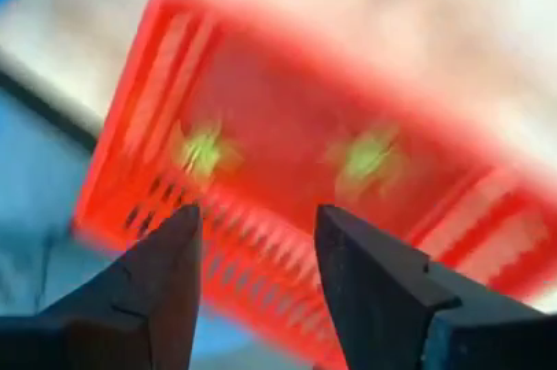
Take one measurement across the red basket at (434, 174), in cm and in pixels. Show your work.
Physical size ~ 12.3 cm
Edges: (256, 330), (399, 82)
Apparent size = sqrt((399 - 256)**2 + (330 - 82)**2) = 286 px
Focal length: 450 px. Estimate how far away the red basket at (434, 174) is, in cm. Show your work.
Depth = focal length * physical size / apparent size = 450 * 12.3 / 286 = 19.4 cm
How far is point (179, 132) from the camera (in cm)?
21.9
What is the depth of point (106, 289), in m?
0.064
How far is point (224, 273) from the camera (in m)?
0.206
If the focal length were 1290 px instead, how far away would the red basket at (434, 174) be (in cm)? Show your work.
Depth = focal length * physical size / apparent size = 1290 * 12.3 / 286 = 55.5 cm
